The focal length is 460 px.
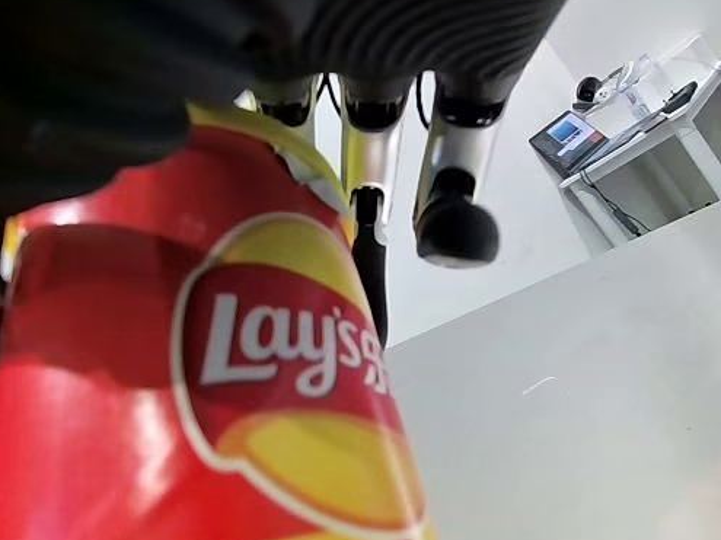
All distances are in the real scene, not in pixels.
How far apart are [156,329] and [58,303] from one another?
0.016 meters

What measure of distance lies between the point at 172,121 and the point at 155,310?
2.5 centimetres

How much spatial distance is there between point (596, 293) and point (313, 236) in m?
0.385

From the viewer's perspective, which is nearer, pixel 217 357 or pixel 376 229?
pixel 217 357

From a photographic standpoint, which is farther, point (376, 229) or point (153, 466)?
point (376, 229)

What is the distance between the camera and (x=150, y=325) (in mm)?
60

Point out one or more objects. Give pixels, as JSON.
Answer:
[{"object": "red chip can", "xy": [217, 486]}]

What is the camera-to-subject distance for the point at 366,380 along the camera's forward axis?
0.068 m

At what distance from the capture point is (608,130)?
5.456 ft

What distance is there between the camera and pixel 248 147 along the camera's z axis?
8.4cm

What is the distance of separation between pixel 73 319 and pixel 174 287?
0.014 meters

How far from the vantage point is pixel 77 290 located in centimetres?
6.2

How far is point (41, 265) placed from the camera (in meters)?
0.066

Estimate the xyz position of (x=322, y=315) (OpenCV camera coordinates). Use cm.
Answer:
(-0.6, 0.7, 7.0)

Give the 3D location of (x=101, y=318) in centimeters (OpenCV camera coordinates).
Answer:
(-3.5, 0.7, 6.0)

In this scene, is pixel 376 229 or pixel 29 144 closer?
pixel 29 144

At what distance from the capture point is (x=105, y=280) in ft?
0.206

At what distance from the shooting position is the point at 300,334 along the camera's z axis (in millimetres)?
66
